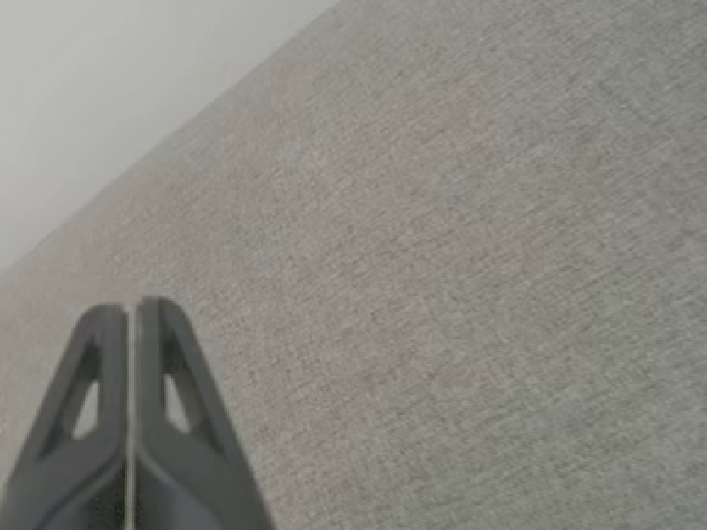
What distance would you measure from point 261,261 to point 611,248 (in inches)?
4.60

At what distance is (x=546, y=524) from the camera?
20.3cm

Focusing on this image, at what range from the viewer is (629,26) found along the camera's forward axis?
10.83 inches

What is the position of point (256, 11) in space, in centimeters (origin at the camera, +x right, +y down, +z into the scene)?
(-5.6, -15.4, 50.3)

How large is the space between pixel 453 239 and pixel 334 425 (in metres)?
0.064

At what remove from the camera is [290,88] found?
37.0cm

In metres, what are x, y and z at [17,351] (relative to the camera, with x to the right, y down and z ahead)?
(-0.153, 0.043, 0.370)

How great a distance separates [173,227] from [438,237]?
133 mm

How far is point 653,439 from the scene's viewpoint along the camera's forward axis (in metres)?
0.201

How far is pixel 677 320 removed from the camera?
0.213 metres

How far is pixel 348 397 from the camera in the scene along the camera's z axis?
0.247 metres

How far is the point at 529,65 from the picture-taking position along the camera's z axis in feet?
0.946

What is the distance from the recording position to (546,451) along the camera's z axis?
0.211m

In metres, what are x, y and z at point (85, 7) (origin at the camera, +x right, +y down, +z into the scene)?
(-0.152, -0.151, 0.462)

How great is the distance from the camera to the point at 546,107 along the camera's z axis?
27.2 cm
